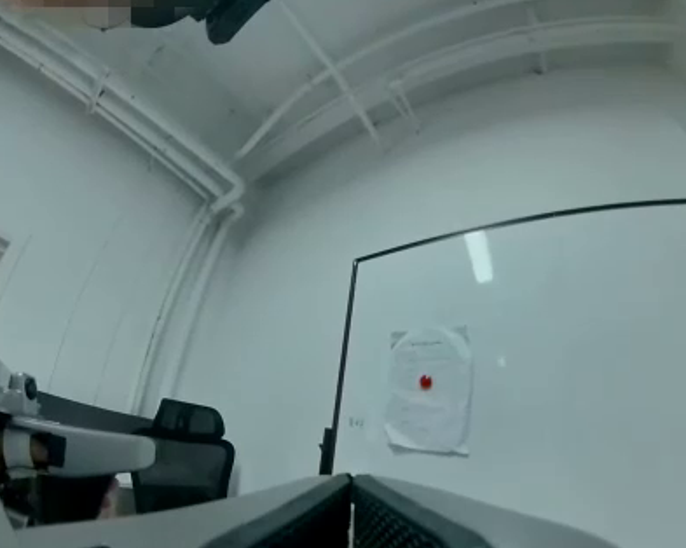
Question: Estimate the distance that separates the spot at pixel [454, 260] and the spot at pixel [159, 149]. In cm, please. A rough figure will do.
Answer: 237

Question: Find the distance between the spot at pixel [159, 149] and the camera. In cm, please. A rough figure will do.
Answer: 191

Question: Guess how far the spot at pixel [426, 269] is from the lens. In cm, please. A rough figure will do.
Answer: 75

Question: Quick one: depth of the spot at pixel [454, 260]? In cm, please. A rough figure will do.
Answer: 72

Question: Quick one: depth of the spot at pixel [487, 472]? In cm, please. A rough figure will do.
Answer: 39

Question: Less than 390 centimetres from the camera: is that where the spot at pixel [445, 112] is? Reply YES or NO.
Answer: YES

